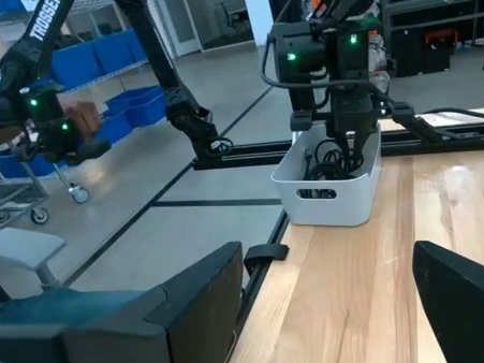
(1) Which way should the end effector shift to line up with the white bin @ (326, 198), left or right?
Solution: right
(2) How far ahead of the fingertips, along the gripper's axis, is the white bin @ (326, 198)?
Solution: 13.9 inches
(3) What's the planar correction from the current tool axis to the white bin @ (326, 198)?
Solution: 1.4 inches to the right / 4.7 inches down
